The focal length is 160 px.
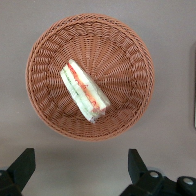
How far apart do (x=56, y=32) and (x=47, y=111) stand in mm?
185

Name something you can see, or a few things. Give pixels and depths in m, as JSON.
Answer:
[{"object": "sandwich", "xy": [84, 91], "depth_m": 0.327}, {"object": "basket", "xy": [126, 61], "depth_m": 0.390}]

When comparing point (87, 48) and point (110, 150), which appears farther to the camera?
point (110, 150)

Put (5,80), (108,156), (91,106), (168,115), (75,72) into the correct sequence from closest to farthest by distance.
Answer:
(91,106) → (75,72) → (5,80) → (168,115) → (108,156)

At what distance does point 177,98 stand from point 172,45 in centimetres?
13.9

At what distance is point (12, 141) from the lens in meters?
0.46

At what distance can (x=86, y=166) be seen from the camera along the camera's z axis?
0.49 m

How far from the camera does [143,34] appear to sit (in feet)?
1.26

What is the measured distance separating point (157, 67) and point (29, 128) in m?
0.39

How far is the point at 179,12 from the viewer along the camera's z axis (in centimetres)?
37.4

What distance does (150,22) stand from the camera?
14.90 inches

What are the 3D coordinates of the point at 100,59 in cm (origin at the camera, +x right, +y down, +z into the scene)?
(0.6, -9.3, 38.3)

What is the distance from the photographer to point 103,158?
0.48 m

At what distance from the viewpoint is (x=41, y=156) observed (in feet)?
1.55

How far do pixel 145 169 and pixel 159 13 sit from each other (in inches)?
14.80

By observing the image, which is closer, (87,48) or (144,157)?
(87,48)

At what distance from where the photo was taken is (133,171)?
126 millimetres

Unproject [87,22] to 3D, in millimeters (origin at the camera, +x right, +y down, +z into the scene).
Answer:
(-22, -156, 328)
